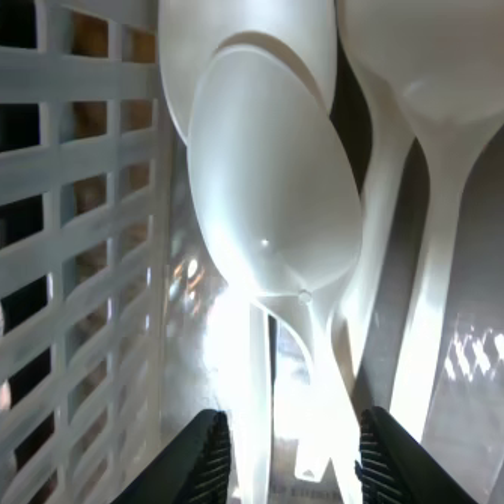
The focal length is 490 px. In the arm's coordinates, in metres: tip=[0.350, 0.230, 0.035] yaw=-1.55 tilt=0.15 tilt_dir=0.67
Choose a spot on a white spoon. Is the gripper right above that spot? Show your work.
White spoon: pixel (452, 50)
Spot straight below the gripper: (300, 348)
Offset right in the image ≈ 0.033 m
Offset up in the image ≈ 0.075 m
Image right, in the arm's axes = (cos(yaw), sin(yaw)) = (cos(-1.55), sin(-1.55)) = (0.021, -1.000)
Image up, in the arm's axes = (-sin(yaw), cos(yaw)) = (1.000, 0.021)
Move = offset right × image right + offset up × image up = 0.033 × (0.021, -1.000) + 0.075 × (1.000, 0.021) = (0.076, -0.031) m
Goal = tip + move = (0.350, 0.230) + (0.076, -0.031) = (0.426, 0.199) m
Length of the move = √(0.076² + (-0.031)²) = 0.082 m
Lined up (within 0.02 m)? 0.082 ≥ 0.02, so no
